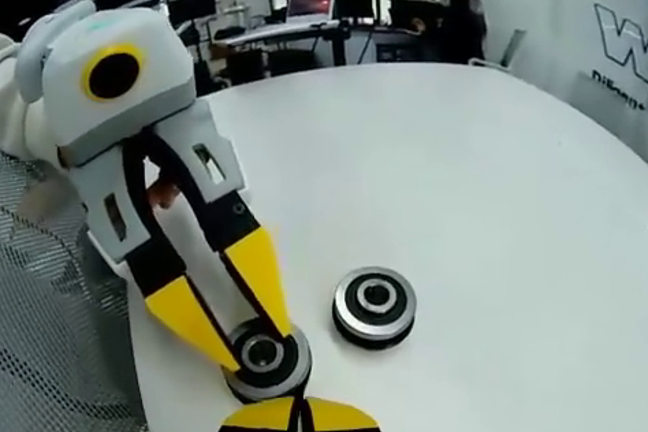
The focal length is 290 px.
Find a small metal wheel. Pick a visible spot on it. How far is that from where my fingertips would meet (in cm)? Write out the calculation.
Where the fingertips would meet: at (309, 385), depth ≈ 12.5 cm
Small metal wheel: at (375, 301), depth ≈ 13.8 cm
Forward = object depth - fingertip depth = 13.8 - 12.5 = 1.3 cm
Right of the fingertips ≈ 3.2 cm
Down from the fingertips ≈ -3.8 cm
Distance = √(forward² + right² + down²) = √(1.3² + 3.2² + (-3.8)²) = 5.1 cm
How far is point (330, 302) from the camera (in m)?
0.161
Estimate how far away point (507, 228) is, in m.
0.187
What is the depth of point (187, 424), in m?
0.118
